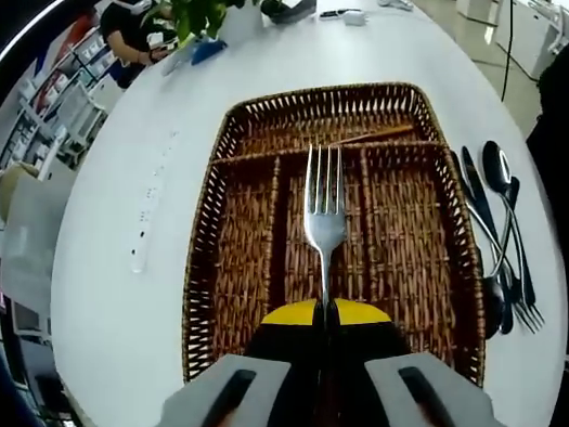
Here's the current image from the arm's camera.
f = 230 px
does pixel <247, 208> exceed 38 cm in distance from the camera No.
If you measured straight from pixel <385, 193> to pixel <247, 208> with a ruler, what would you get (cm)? ~15.3 cm.
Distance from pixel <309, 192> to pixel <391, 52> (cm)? ~39.3 cm.
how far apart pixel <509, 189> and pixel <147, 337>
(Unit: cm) ~50.5 cm.
